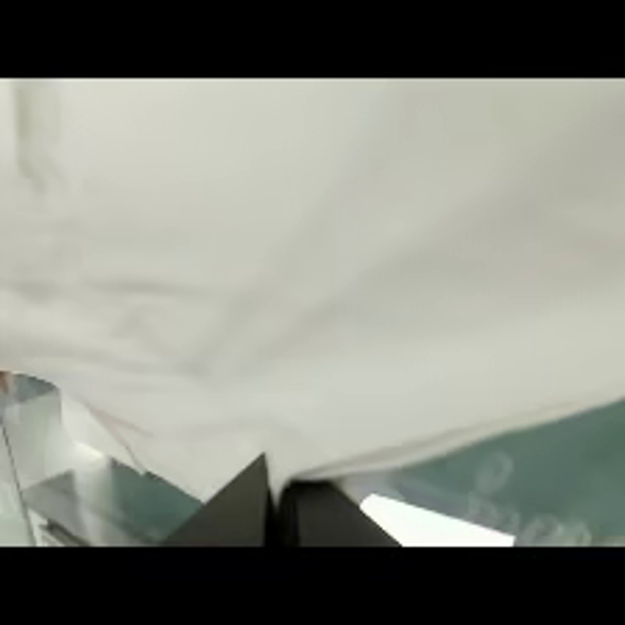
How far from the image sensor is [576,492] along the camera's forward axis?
236 millimetres

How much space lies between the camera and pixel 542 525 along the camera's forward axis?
253mm

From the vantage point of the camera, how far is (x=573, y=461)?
0.765 ft

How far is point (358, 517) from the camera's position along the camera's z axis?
0.145 meters

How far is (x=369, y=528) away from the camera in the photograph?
0.140 meters

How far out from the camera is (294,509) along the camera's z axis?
0.161 m

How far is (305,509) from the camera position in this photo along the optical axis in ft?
0.496

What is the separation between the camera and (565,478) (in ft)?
0.781
